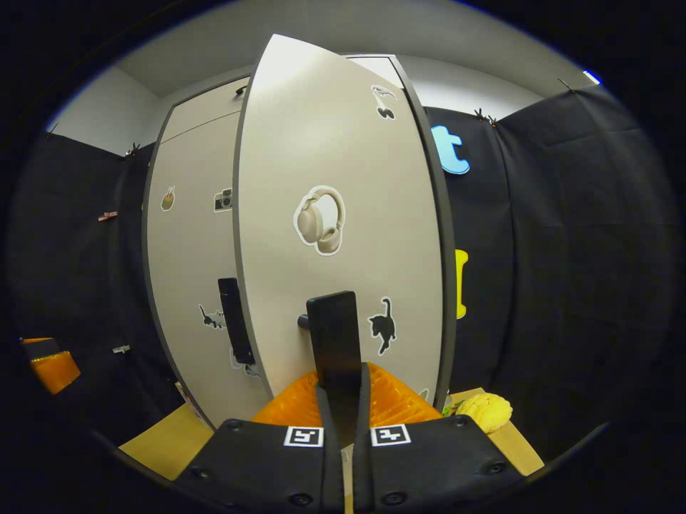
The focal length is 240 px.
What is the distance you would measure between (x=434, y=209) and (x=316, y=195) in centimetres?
8.9

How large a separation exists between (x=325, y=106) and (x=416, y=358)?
0.219 meters

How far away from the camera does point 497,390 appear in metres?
0.435

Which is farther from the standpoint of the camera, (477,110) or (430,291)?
(477,110)

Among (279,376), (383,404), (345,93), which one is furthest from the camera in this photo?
(345,93)

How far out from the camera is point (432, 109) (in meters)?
0.499

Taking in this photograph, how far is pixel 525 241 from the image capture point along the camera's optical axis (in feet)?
1.452

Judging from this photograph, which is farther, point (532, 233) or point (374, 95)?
point (532, 233)

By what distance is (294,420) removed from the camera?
70 millimetres

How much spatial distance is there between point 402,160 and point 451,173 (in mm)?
425

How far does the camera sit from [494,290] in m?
0.476

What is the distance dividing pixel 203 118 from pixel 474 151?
0.615 metres

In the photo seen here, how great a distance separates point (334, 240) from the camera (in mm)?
129

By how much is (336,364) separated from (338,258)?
6.5 centimetres

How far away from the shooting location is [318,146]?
126mm

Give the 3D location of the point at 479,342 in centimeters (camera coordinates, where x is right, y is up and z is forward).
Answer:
(34.8, -24.5, 47.3)

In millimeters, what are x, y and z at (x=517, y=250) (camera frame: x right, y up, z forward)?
(446, 23, 467)

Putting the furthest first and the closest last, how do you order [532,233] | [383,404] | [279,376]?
[532,233]
[279,376]
[383,404]

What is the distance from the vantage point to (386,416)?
0.069 meters

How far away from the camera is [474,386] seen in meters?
0.469

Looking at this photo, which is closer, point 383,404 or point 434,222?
point 383,404

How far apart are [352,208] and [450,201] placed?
0.438 meters

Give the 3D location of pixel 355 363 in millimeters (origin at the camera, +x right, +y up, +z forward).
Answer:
(7, -64, 110)
